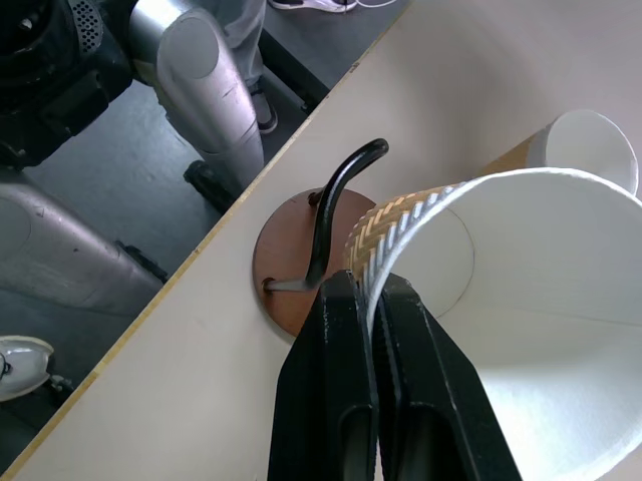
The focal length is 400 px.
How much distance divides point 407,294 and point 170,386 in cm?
20.8

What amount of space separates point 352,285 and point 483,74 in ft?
1.041

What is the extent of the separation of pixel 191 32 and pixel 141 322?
10.38 inches

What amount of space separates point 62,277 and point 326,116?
30.6cm

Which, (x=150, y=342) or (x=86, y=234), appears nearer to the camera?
(x=150, y=342)

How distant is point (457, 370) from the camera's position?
63 millimetres

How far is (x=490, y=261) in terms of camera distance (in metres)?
0.136

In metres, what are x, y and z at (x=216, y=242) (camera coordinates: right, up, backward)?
(-0.064, -0.001, -0.254)

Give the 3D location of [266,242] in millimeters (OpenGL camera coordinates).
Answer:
(-32, -1, -256)

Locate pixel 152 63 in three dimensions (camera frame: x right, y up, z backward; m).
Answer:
(-0.148, 0.162, -0.359)

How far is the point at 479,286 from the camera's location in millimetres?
142

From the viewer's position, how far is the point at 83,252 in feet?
1.309

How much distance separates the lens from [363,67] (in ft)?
0.975

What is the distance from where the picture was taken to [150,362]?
0.236 metres

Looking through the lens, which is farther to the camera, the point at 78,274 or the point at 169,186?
the point at 169,186

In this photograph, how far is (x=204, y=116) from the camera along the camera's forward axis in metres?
0.449

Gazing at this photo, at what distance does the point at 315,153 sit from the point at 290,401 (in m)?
0.230

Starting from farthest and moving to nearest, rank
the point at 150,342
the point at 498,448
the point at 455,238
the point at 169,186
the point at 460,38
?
the point at 169,186, the point at 460,38, the point at 150,342, the point at 455,238, the point at 498,448

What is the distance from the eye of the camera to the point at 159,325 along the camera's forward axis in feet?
0.786

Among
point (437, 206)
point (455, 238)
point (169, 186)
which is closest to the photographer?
point (437, 206)

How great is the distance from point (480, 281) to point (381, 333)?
0.086m

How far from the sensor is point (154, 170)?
3.401ft
